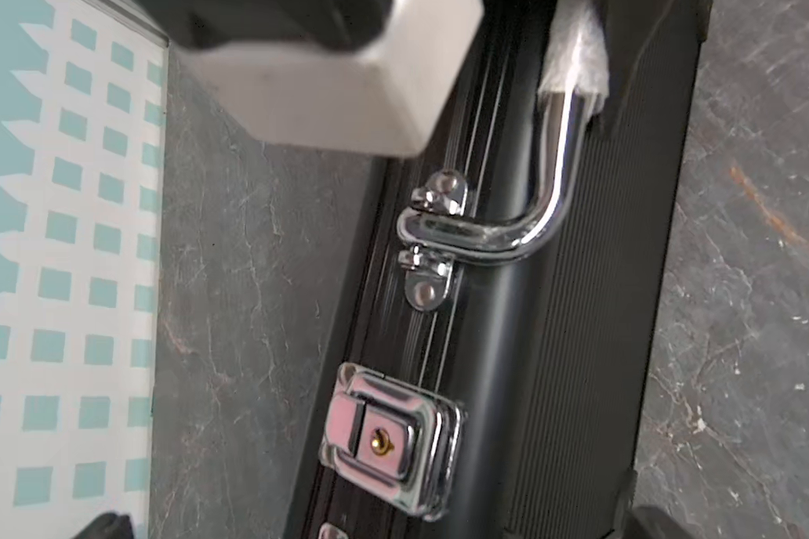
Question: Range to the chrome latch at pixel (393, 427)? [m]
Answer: The depth of the chrome latch at pixel (393, 427) is 0.132 metres.

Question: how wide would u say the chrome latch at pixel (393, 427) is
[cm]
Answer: The physical width of the chrome latch at pixel (393, 427) comes out to 3.6 centimetres.

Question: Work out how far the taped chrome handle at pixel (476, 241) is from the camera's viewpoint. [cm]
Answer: The camera is separated from the taped chrome handle at pixel (476, 241) by 12.9 centimetres.

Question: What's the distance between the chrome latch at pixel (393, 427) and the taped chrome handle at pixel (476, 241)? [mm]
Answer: A straight line from the chrome latch at pixel (393, 427) to the taped chrome handle at pixel (476, 241) would be 48 millimetres long.

